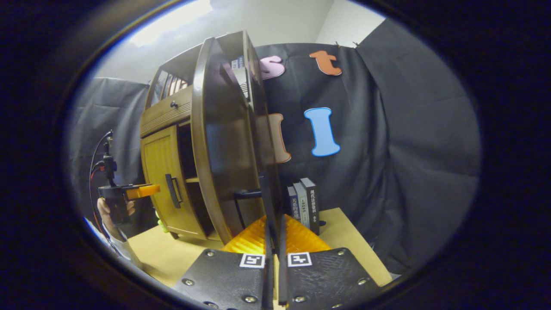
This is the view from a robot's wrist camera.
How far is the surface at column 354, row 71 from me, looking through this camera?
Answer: Maybe 680 mm.
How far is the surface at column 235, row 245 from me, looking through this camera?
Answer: Maybe 73 mm.
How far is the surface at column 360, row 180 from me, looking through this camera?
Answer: Maybe 727 mm.
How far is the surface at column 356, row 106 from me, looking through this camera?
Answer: Maybe 702 mm.
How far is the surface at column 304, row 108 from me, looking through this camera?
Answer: Maybe 739 mm.
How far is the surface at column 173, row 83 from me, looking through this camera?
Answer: Maybe 590 mm.
